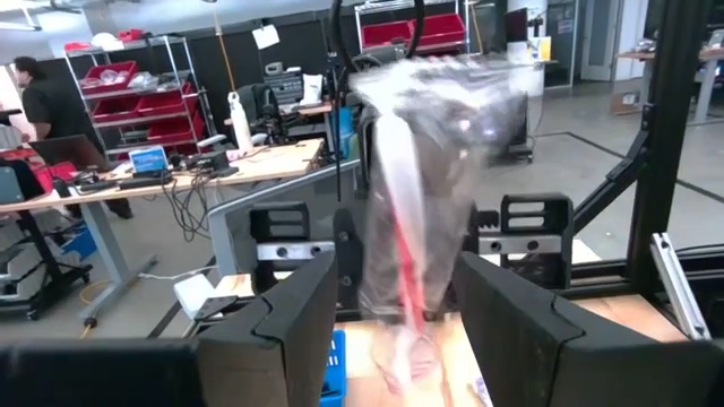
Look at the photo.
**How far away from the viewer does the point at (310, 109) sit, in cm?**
371.2 centimetres from the camera.

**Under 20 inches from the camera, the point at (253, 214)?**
Yes

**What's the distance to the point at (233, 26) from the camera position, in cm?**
About 433.5 centimetres.

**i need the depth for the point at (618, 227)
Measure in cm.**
It's 229.3 centimetres away.

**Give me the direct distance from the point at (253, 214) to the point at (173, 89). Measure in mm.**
Best guess: 4809 millimetres.

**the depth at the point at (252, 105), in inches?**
Estimated at 101.5 inches.

